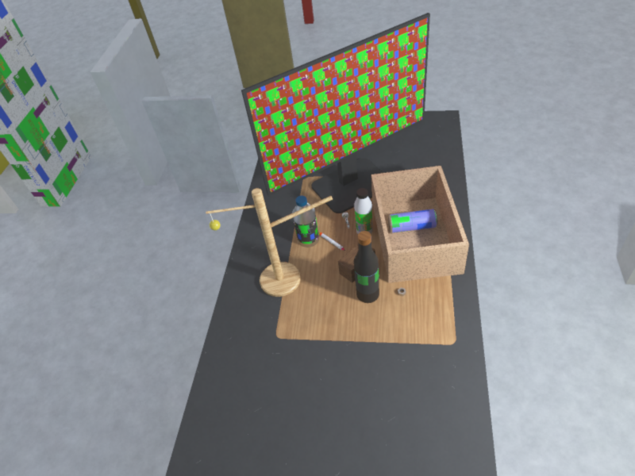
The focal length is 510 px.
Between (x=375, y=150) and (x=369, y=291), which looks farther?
(x=375, y=150)

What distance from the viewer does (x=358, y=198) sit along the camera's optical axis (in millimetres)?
1397

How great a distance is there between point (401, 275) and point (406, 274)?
0.041 feet

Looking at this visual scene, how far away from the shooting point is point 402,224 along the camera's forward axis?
1441mm

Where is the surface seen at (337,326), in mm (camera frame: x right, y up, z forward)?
(51, -223, 1297)

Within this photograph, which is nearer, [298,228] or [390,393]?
[390,393]

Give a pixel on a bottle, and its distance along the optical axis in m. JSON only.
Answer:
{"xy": [305, 224], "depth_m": 1.408}

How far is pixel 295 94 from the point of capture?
1.293 m

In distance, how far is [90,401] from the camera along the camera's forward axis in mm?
2147

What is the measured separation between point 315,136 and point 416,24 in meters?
0.394

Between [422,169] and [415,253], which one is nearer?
[415,253]

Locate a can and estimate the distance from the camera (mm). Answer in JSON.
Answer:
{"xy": [413, 220], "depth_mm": 1438}

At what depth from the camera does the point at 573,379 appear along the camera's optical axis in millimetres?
1984

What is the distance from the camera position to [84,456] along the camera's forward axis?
1.993 metres

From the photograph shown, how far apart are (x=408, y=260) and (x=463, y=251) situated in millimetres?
138

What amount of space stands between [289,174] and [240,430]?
68.7 cm

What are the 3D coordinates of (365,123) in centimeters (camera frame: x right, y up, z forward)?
(13.9, 33.1, 148.4)

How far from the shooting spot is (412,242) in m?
1.448

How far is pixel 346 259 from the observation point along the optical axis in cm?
136.4

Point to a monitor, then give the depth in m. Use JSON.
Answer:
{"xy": [340, 112], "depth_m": 1.407}
